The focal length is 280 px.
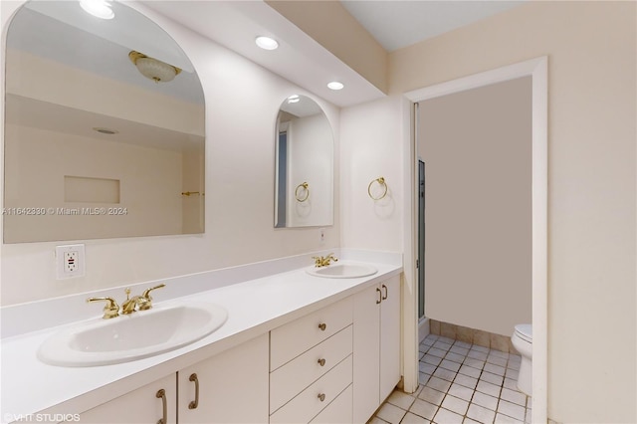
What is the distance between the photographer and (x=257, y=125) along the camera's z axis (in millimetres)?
1651

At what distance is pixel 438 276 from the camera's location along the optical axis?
9.60 ft

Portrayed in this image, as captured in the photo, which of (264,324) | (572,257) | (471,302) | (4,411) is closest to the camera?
(4,411)

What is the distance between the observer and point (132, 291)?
3.67ft

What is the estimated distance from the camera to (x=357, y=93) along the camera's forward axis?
205 centimetres

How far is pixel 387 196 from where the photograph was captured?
2.10 metres

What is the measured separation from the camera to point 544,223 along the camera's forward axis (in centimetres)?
154

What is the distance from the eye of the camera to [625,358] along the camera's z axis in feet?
4.48

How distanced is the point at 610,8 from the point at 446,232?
6.27ft

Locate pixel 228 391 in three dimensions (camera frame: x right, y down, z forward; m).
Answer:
(-0.29, 0.57, 0.89)

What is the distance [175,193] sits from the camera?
1.28 metres

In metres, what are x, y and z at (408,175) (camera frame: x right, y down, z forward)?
(0.64, -0.26, 2.00)

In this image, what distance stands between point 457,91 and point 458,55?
0.22m

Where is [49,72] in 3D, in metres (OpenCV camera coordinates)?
(-0.92, -0.48, 0.96)

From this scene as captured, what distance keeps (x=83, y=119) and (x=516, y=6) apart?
2.26 m

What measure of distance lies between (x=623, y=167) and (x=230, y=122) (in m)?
1.98

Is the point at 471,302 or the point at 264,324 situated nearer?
the point at 264,324

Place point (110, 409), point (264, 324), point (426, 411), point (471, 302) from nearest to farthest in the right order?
point (110, 409)
point (264, 324)
point (426, 411)
point (471, 302)

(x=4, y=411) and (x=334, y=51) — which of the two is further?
(x=334, y=51)

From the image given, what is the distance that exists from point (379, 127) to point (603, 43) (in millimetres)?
1232

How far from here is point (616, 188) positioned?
1381 mm

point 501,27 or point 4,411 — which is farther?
point 501,27

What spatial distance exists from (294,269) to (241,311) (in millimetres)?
777
